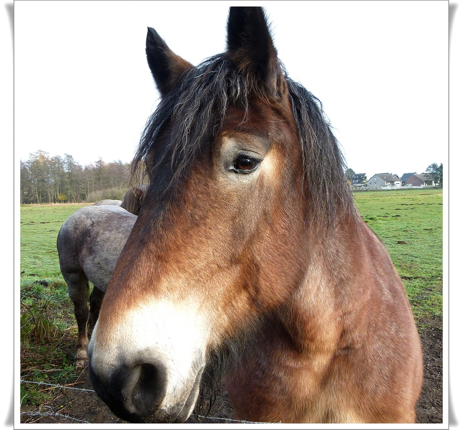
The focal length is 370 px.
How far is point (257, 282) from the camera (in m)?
1.431
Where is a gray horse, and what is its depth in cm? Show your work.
Position in the image: (91, 260)
Edge pixels: (76, 366), (101, 206)
Span in the image = √((101 - 76)² + (366 - 206)²) = 162 px
True span ≈ 152.0 cm
Distance = focal length × true span / span in the image = 370 × 152.0 / 162 = 347.2 cm
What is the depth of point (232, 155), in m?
1.383
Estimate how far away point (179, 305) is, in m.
1.304
